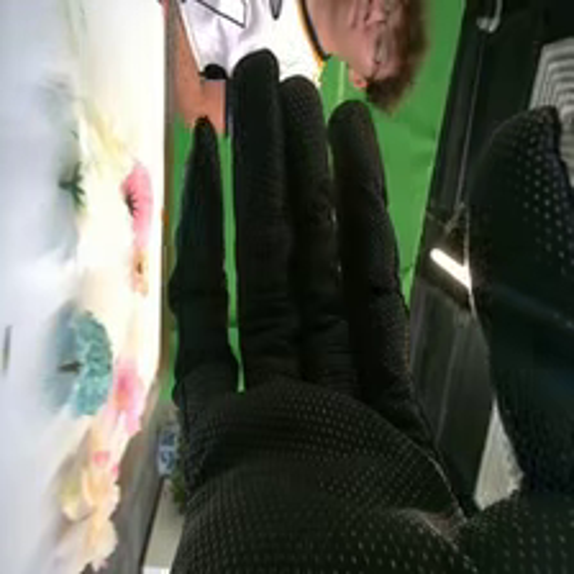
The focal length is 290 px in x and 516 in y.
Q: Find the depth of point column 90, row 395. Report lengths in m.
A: 0.204 m.
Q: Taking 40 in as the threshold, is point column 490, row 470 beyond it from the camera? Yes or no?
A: Yes.
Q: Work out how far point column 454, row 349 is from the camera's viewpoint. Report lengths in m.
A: 2.599 m.
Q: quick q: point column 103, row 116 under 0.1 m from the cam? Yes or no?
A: No.
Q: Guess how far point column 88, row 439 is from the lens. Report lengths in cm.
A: 25.4 cm.
